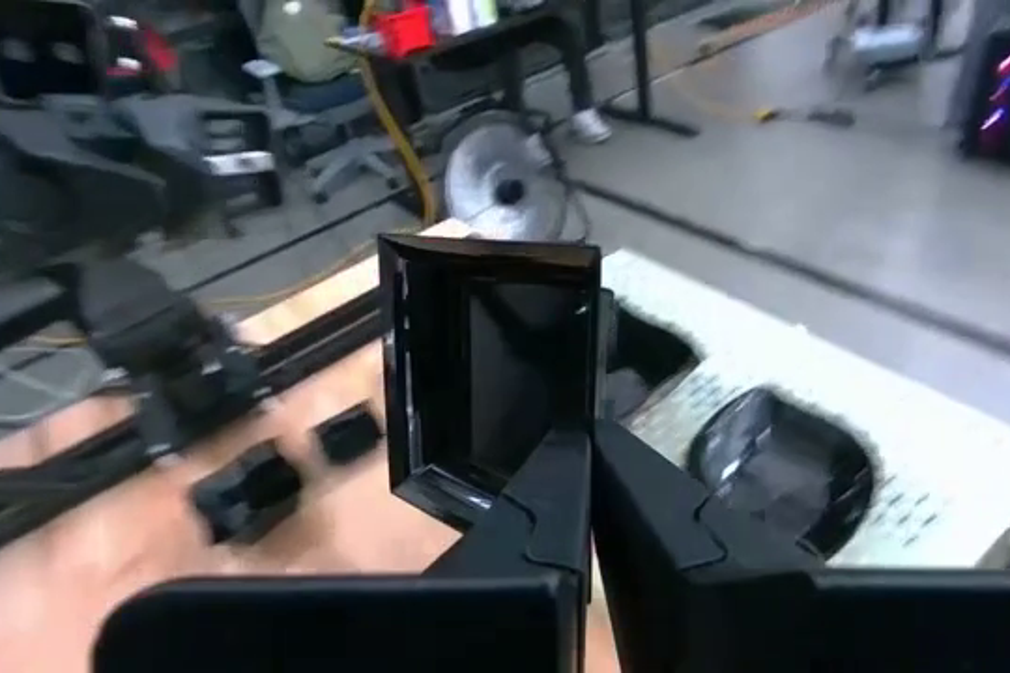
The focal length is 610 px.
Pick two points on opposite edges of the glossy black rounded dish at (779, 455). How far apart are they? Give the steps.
Actual size: about 8.2 cm
Edges: (710, 422), (867, 512)
Size in pixels = sqrt((867 - 710)^2 + (512 - 422)^2) = 181 px
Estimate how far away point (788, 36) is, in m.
4.108
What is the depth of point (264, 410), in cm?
63.8
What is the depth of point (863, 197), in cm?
241.7
